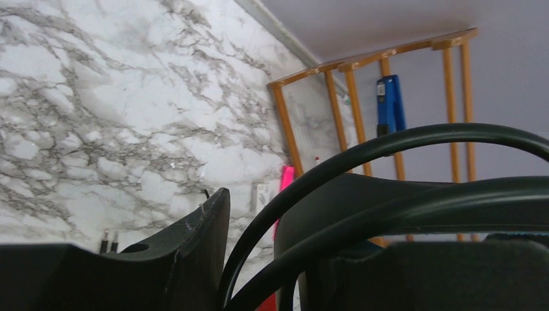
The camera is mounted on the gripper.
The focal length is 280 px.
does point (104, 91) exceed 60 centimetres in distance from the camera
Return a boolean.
false

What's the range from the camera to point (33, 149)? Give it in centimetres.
32.0 centimetres, roughly.

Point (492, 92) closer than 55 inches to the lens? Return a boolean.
true

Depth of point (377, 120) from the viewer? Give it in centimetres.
Approximately 53.8 centimetres.

